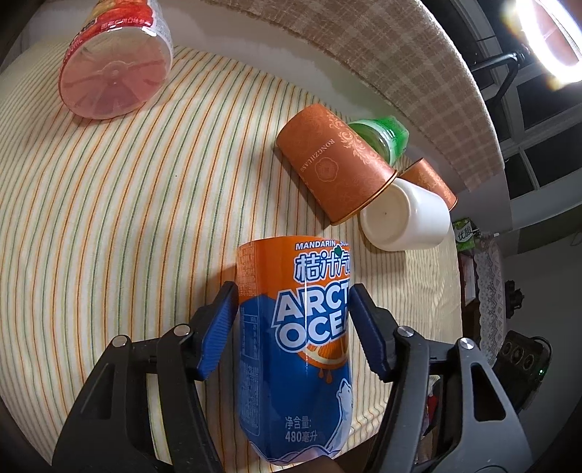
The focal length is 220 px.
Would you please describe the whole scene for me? A black two-fingered gripper is closed around an orange and blue package on a surface with thin stripes. Nearby are copper-coloured, white and green objects lying close together, with a red and silver item at the upper left. A checked strip runs along the far edge, and darker equipment and a bright light appear on the right.
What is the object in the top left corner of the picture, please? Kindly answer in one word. Can
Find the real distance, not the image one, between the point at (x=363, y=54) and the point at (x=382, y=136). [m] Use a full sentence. Taking depth into account, the point at (x=363, y=54) and the point at (x=382, y=136) are 0.111m apart.
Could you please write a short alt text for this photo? A black robot gripper holds an item above a striped surface with several other objects on it.
